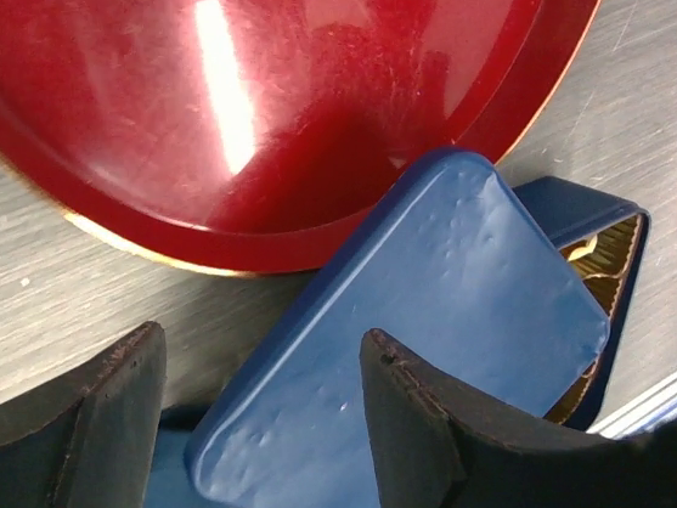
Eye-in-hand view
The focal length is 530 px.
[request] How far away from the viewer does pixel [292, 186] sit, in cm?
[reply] 24.7 centimetres
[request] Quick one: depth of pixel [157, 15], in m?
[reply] 0.186 metres
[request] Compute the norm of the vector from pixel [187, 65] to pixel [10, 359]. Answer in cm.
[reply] 14.3 centimetres
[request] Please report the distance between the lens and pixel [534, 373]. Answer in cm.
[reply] 29.0 centimetres
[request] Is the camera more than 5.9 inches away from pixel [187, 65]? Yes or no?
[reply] yes
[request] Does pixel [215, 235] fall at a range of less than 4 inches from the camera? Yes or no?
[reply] no
